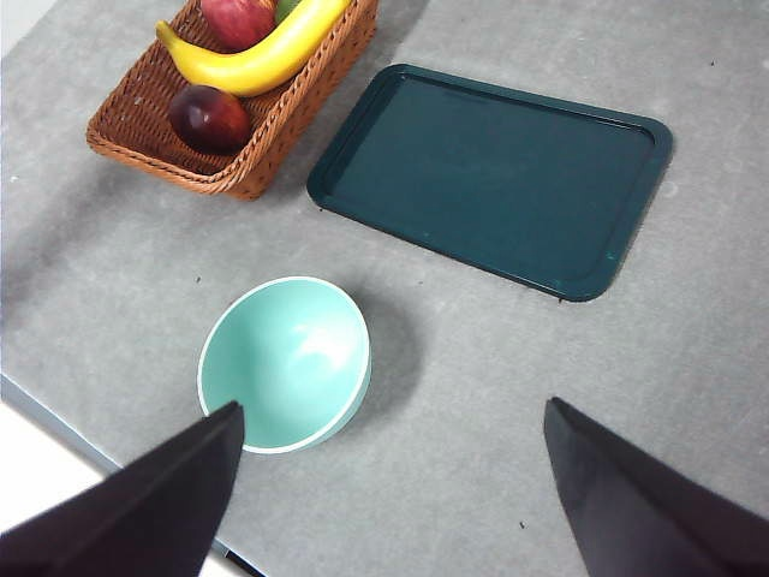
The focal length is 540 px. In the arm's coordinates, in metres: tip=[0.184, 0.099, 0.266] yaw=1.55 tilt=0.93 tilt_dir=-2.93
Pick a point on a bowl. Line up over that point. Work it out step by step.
Bowl: at (285, 364)
Where the gripper would land: (508, 532)
Error right in the image: about -0.152 m
Error up in the image: about 0.114 m
Image right, in the arm's axes = (cos(yaw), sin(yaw)) = (cos(1.55), sin(1.55)) = (0.021, 1.000)
Image up, in the arm's axes = (-sin(yaw), cos(yaw)) = (-1.000, 0.021)
Move = error right * image right + error up * image up = -0.152 * (0.021, 1.000) + 0.114 * (-1.000, 0.021) = (-0.117, -0.150) m
Goal = tip + move = (0.184, 0.099) + (-0.117, -0.150) = (0.067, -0.051) m
Distance to move = sqrt((-0.117)^2 + (-0.150)^2) = 0.190 m
Lined up before moving (within 0.02 m)? 0.190 >= 0.02, so no
